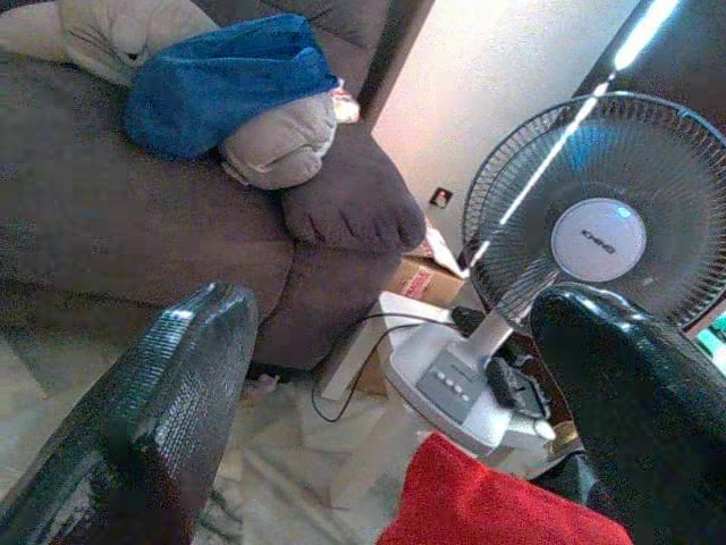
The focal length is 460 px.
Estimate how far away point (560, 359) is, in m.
0.092
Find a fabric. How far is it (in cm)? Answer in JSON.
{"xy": [216, 80], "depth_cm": 78.9}
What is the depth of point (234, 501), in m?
0.872
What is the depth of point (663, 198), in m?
0.583
